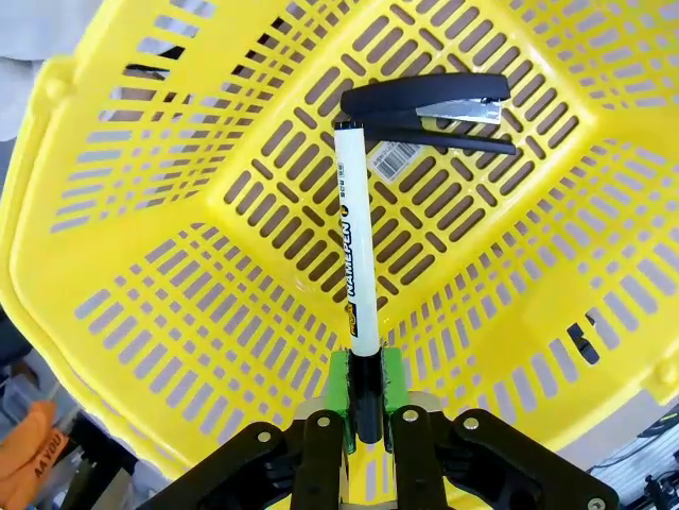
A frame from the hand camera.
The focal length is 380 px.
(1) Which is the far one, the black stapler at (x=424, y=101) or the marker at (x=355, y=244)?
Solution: the black stapler
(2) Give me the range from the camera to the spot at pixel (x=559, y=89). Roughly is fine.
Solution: ~0.23 m
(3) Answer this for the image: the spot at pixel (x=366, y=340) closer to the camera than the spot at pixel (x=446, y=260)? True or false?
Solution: true
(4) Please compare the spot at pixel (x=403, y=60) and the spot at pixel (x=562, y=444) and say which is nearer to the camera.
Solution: the spot at pixel (x=562, y=444)
